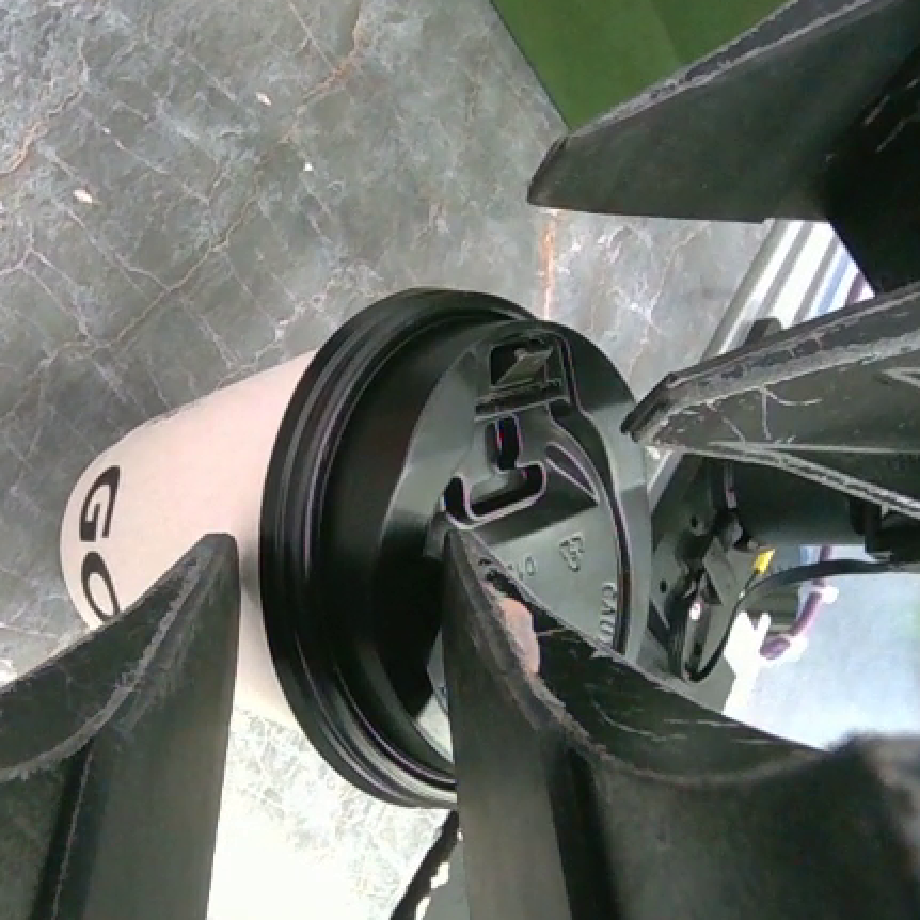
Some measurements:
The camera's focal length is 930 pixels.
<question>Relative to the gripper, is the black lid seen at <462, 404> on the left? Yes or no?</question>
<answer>no</answer>
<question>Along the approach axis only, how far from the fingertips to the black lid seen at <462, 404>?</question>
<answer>The black lid seen at <462, 404> is 15 millimetres ahead.</answer>
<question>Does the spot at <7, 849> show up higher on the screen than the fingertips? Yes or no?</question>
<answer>No.</answer>
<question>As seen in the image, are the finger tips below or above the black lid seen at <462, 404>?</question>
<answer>The finger tips appear below the black lid seen at <462, 404> in the image.</answer>
